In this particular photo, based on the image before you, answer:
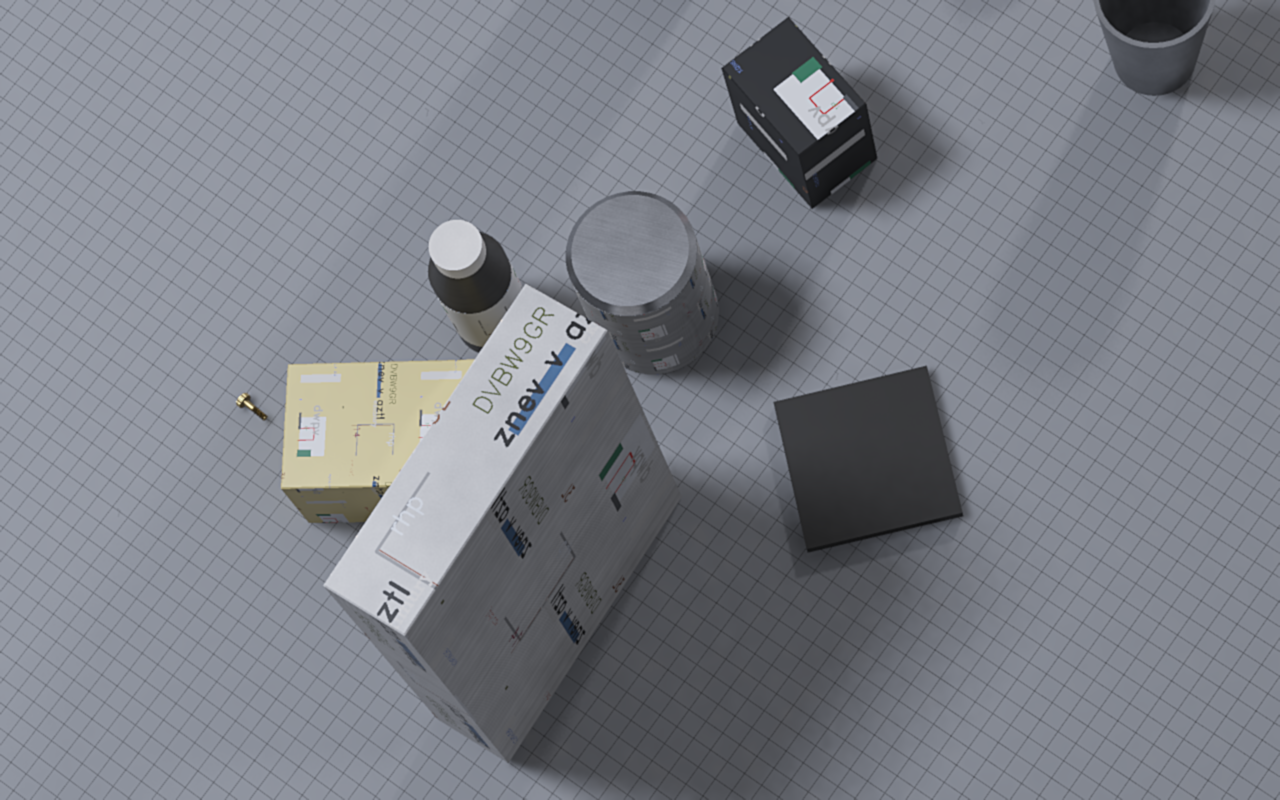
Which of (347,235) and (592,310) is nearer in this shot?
(592,310)

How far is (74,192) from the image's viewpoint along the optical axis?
6.928 feet

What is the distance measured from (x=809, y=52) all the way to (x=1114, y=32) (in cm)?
17.3

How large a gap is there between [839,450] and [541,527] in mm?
253

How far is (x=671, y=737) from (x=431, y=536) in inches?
11.83

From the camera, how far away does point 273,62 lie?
6.957ft

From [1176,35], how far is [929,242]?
191 mm

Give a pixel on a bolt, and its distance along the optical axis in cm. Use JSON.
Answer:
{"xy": [250, 406], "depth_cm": 204.4}

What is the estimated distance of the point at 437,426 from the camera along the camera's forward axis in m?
1.72

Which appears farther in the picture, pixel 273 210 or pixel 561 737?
pixel 273 210

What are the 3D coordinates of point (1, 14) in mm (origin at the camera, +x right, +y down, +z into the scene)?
(-396, -239, 2157)

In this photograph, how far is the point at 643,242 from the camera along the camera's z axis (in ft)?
6.33

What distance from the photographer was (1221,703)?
191.4 centimetres

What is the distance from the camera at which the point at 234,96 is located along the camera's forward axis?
6.945ft

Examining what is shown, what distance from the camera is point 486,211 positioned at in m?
2.07

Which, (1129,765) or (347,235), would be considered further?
(347,235)

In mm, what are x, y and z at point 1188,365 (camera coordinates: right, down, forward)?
(312, -20, 1977)

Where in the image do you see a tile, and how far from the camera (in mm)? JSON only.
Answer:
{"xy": [867, 459], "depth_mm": 1979}

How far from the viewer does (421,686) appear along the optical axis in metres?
1.86
